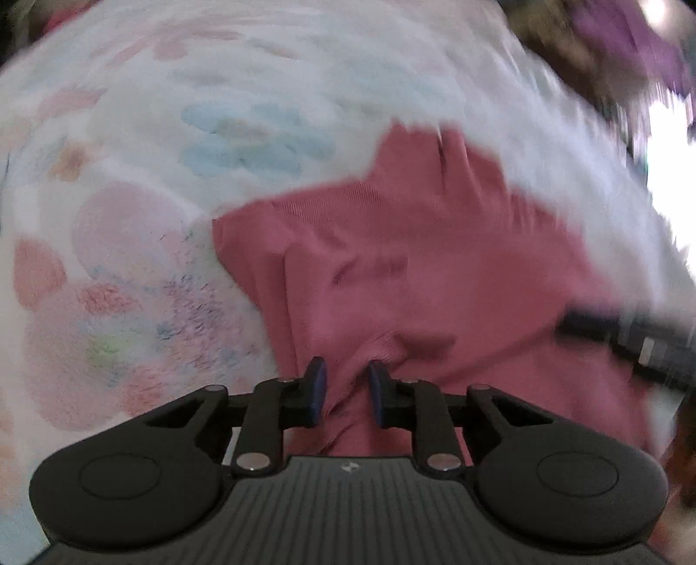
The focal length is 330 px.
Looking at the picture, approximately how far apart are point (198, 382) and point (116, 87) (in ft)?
1.38

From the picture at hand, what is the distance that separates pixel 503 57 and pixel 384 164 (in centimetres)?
98.6

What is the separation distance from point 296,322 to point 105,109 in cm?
36.7

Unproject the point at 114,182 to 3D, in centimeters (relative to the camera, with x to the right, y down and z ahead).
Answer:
(-20.3, -9.4, 21.7)

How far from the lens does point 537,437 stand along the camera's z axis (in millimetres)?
62

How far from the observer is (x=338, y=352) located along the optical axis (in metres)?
0.17

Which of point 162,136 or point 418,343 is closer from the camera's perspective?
point 418,343

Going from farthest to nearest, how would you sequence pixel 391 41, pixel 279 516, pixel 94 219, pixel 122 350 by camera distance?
pixel 391 41 > pixel 94 219 > pixel 122 350 > pixel 279 516

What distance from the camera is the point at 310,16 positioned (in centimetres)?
58.1

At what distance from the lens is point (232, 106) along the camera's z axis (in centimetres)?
31.5

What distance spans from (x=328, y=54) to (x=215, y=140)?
331mm

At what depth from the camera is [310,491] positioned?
0.05m

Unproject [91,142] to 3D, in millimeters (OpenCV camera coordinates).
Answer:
(-271, -156, 236)

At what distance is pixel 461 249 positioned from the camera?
24.9 centimetres

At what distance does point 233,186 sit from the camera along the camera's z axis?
25.1cm

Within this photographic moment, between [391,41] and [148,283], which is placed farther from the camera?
[391,41]

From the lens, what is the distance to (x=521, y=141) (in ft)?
1.53

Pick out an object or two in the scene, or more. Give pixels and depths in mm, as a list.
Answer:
- pink garment (392,261): 214 mm
